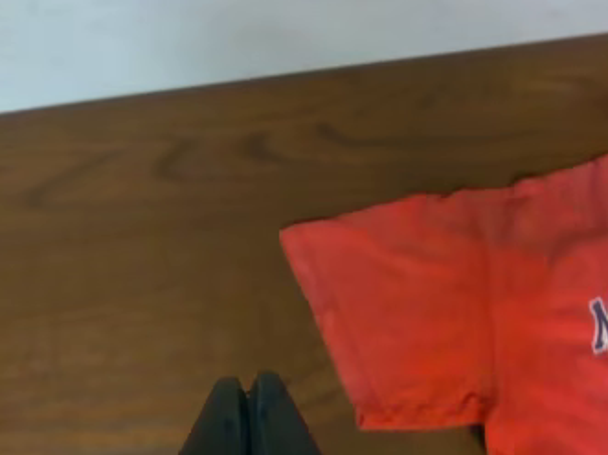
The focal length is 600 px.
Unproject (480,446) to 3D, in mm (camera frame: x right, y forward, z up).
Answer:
(145, 521, -183)

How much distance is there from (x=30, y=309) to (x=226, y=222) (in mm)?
198

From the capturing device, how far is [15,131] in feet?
1.927

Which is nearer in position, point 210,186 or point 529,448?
point 529,448

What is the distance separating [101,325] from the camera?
52.8cm

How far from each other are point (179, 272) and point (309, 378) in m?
0.153

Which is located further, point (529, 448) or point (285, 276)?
point (285, 276)

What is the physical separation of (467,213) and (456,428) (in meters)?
0.194

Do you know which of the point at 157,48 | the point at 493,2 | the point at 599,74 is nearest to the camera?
the point at 157,48

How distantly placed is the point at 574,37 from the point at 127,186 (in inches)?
20.35

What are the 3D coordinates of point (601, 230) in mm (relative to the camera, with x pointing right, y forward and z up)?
(262, 557, -2)

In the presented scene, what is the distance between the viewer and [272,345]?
0.536 meters

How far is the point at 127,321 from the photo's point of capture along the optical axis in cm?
53.1

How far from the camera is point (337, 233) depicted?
574mm

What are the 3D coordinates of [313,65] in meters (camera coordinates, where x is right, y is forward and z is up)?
(0.009, 0.634, 0.174)

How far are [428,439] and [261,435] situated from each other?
48.3cm

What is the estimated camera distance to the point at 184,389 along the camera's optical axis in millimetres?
516

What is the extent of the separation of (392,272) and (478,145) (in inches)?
6.73

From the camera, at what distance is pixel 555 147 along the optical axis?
0.633m

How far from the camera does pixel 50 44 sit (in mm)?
515

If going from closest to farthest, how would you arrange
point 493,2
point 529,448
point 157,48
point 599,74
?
point 529,448 < point 157,48 < point 493,2 < point 599,74

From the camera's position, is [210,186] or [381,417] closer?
[381,417]

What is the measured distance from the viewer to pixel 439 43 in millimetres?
647
